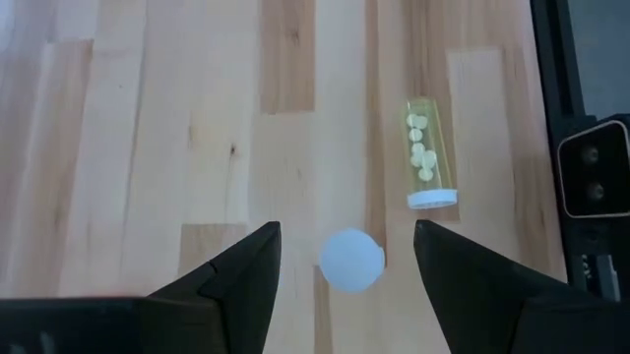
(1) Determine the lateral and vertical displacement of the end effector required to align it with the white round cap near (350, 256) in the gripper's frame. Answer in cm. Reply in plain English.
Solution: The move is 0.3 centimeters to the right and 1.9 centimeters down.
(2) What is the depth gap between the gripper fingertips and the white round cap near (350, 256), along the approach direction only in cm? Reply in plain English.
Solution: Roughly 1.7 centimeters ahead of the tips.
